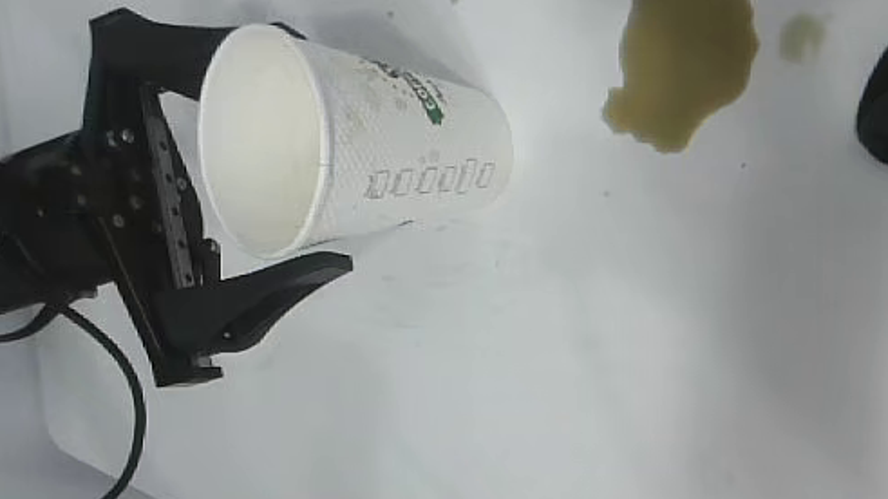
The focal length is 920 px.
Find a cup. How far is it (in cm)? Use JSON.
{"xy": [326, 143], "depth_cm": 33.2}
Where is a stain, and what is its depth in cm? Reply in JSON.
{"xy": [688, 38], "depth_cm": 36.4}
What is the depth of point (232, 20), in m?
0.539
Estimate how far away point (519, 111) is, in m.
0.425
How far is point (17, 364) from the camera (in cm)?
82.5
